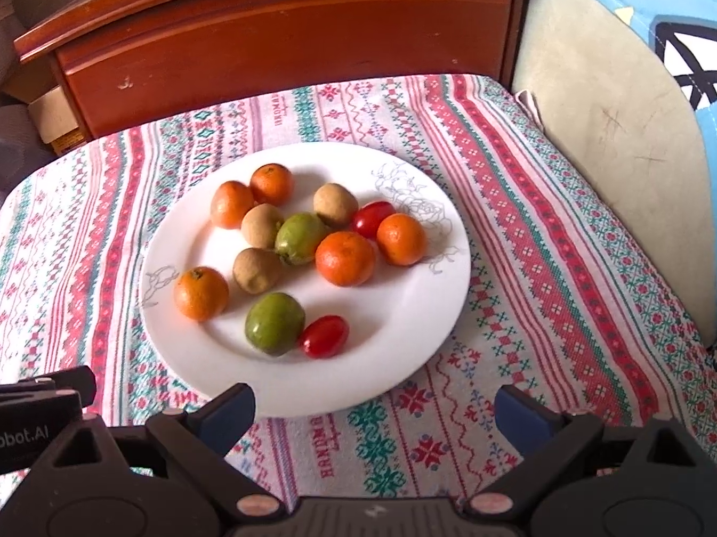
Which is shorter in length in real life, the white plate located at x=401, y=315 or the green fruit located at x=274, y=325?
The green fruit.
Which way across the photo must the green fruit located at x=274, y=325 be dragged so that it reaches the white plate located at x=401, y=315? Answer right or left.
Right.
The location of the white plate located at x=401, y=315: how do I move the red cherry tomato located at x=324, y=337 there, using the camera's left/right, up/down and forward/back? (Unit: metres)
0.039 meters to the right, 0.010 meters up, 0.021 meters forward.
